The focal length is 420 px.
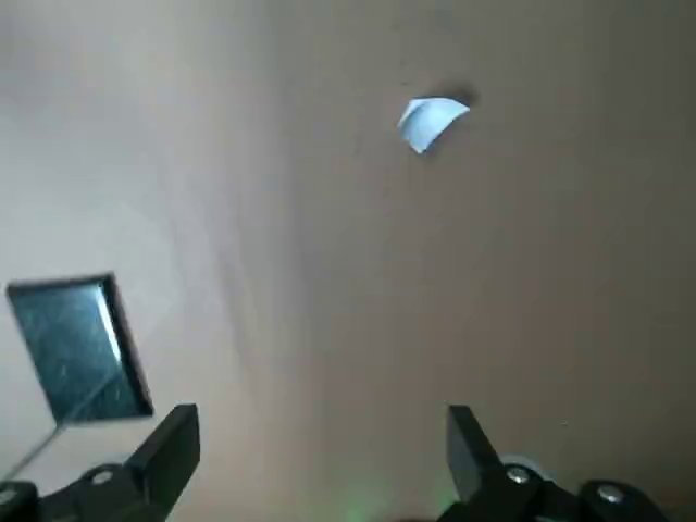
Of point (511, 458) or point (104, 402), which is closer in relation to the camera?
point (104, 402)

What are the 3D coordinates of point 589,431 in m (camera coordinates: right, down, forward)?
(0.335, 0.235, 0.582)

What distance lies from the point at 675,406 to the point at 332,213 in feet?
1.751

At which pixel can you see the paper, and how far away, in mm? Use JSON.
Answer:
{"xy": [432, 122], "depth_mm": 450}

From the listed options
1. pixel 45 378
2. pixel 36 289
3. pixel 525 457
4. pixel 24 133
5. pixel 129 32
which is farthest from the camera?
pixel 525 457

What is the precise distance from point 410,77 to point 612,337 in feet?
1.351

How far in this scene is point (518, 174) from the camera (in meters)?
0.476

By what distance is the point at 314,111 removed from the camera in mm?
458

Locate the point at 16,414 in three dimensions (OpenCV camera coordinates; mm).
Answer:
(-460, 210, 579)

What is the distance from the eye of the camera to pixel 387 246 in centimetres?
50.3

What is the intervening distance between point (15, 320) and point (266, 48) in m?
0.464

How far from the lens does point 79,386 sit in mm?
549

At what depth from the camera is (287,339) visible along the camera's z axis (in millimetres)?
542

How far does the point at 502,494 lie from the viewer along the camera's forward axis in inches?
3.49

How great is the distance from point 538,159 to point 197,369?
19.50 inches

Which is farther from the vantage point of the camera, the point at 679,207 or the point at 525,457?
the point at 525,457

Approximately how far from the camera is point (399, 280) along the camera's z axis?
51.6 centimetres

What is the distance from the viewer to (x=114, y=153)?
472mm
